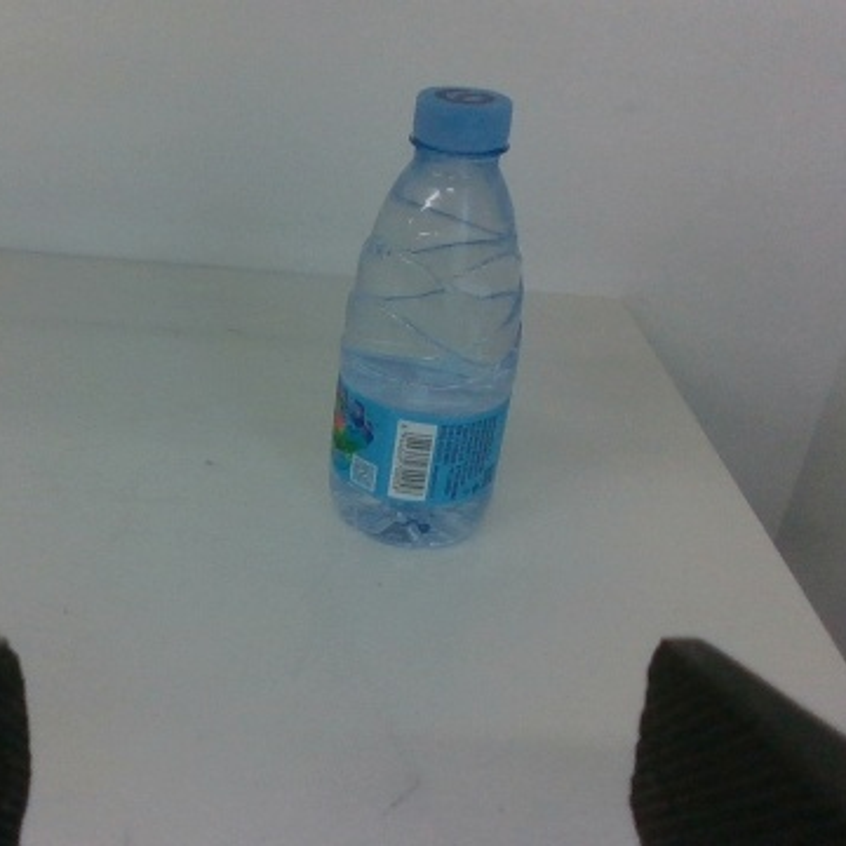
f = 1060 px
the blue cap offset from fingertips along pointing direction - 26.2 cm.
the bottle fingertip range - 26.4 cm.
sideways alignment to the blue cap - Right 5.1 cm.
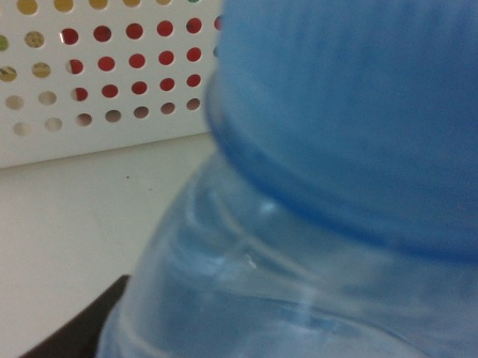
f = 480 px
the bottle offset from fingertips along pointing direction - 13.8 cm.
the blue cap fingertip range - 23.3 cm.
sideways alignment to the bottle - Right 5.9 cm.
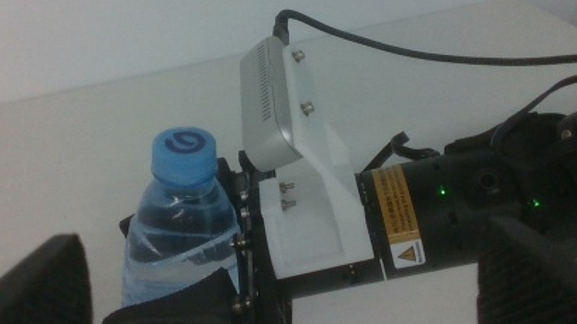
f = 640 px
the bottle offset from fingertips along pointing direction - 17.2 cm.
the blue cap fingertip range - 19.7 cm.
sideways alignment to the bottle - Left 4.7 cm.
